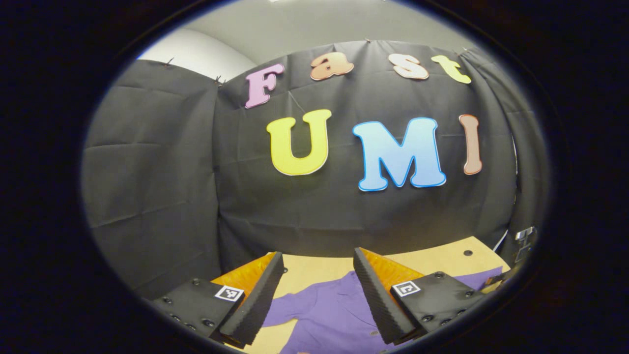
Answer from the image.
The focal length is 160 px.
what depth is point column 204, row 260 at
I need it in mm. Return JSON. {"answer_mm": 744}
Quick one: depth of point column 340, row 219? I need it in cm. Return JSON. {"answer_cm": 69.5}
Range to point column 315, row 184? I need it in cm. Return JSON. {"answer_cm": 73.7}
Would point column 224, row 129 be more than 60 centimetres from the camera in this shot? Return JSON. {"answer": true}
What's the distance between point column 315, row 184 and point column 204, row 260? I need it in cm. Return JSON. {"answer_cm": 96.6}
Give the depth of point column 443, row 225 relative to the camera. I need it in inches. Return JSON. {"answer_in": 21.9}
